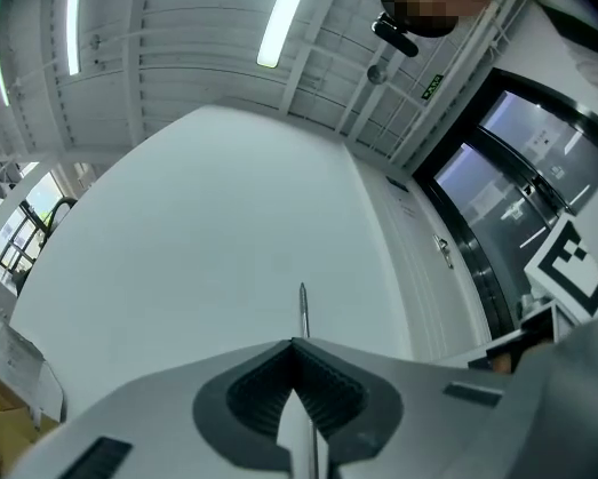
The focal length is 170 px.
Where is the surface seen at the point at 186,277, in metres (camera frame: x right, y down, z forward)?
(-0.328, 0.107, 0.440)

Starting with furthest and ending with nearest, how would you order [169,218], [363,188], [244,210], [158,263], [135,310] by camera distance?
[363,188], [244,210], [169,218], [158,263], [135,310]

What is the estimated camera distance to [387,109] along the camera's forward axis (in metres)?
1.841

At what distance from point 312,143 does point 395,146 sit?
1.518 meters

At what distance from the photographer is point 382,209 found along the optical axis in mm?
1235

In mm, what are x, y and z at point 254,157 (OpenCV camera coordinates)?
(-266, -504, 983)

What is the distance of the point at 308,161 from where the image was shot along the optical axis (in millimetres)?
1196

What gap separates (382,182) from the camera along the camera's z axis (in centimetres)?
160.2

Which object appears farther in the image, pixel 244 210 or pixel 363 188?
pixel 363 188

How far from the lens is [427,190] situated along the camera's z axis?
2.052 m

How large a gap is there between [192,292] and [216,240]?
0.195 meters

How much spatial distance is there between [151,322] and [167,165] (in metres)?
0.742

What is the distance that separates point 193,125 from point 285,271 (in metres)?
1.287

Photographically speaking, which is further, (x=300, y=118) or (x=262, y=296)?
(x=300, y=118)

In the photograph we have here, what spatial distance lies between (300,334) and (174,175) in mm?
843

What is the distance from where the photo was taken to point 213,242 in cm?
54.2

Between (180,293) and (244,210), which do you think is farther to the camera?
(244,210)

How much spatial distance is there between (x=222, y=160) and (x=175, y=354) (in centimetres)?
90.8

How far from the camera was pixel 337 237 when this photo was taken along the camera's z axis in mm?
788

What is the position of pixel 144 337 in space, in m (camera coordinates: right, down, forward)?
(-0.388, 0.241, 0.299)

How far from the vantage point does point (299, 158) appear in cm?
118.1

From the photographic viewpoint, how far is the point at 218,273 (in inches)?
19.06

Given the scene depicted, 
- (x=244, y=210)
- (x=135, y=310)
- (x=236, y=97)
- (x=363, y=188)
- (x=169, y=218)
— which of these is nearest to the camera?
(x=135, y=310)
